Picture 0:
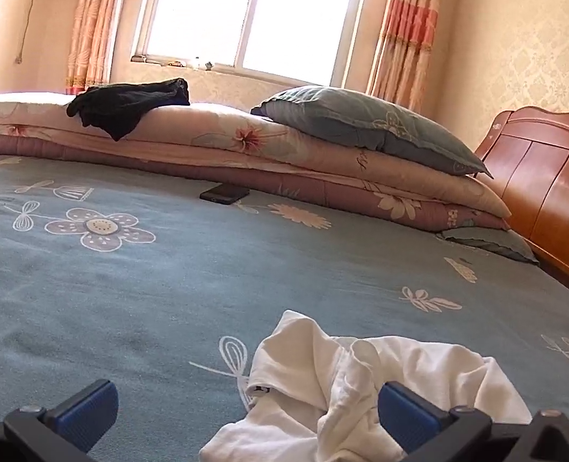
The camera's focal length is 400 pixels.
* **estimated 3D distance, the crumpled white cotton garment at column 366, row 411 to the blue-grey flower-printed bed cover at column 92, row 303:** 302 millimeters
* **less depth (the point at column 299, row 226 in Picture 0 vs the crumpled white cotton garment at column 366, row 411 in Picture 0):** the crumpled white cotton garment at column 366, row 411 in Picture 0
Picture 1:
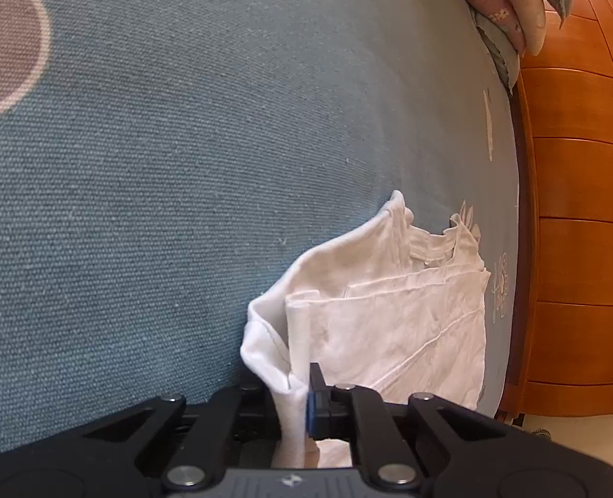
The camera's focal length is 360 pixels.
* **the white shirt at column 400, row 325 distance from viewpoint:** 233 millimeters
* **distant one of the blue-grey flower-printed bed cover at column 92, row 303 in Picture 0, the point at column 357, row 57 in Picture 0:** the point at column 357, row 57 in Picture 0
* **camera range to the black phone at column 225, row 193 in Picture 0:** 969 millimeters
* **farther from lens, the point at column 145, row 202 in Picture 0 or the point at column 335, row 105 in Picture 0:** the point at column 335, row 105 in Picture 0
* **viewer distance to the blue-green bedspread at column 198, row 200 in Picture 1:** 112 millimeters
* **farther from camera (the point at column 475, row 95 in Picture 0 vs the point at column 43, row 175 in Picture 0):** the point at column 475, row 95 in Picture 0
